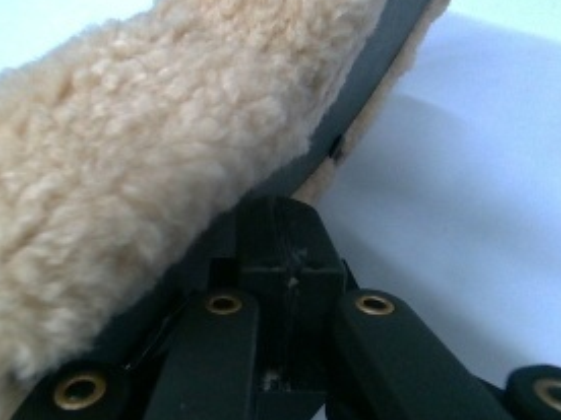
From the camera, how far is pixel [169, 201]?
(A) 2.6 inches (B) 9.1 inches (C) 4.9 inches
(A) 2.6 inches
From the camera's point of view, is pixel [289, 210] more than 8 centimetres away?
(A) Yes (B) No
(A) Yes
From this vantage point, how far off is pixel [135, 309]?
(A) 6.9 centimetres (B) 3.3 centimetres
(A) 6.9 centimetres
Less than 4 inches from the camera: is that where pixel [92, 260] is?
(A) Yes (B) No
(A) Yes
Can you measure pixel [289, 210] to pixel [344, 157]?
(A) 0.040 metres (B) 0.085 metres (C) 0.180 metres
(B) 0.085 metres
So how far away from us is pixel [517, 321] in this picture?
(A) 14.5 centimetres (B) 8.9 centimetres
(A) 14.5 centimetres
